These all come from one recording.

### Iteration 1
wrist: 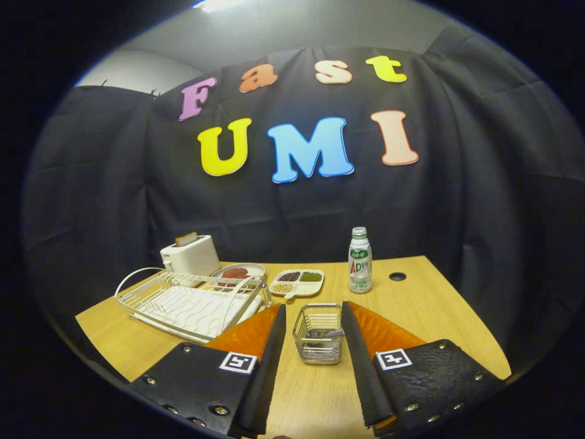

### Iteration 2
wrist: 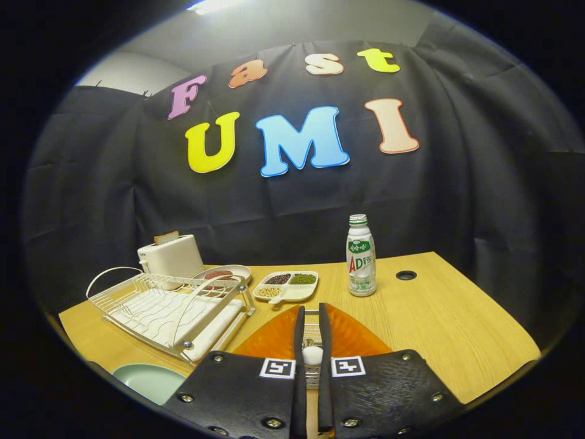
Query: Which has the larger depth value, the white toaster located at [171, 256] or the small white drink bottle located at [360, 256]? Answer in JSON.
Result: {"estimate": "white toaster"}
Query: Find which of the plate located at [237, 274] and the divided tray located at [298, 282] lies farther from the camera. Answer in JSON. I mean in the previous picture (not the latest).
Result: {"estimate": "plate"}
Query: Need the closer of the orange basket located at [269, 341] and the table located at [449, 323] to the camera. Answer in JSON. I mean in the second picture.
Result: {"estimate": "orange basket"}
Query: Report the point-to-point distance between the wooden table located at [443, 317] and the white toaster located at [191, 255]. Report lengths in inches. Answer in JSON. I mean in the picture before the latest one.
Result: {"estimate_in": 29.7}
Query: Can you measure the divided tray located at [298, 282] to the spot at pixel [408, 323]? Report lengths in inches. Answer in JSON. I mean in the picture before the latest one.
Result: {"estimate_in": 13.6}
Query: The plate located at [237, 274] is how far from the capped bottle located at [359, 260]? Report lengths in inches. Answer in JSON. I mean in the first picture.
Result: {"estimate_in": 17.3}
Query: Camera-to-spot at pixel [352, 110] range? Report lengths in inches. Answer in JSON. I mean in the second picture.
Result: {"estimate_in": 26.3}
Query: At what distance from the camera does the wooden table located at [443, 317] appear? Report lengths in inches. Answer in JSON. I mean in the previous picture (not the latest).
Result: {"estimate_in": 11.2}
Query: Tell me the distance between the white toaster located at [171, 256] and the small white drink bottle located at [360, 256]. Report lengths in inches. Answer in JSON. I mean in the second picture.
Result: {"estimate_in": 21.3}
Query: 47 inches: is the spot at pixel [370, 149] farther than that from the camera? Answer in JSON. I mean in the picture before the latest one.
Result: {"estimate": false}
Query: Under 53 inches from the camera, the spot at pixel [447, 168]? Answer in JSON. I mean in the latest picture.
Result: {"estimate": true}
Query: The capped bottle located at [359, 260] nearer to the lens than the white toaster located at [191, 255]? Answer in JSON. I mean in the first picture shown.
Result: {"estimate": true}
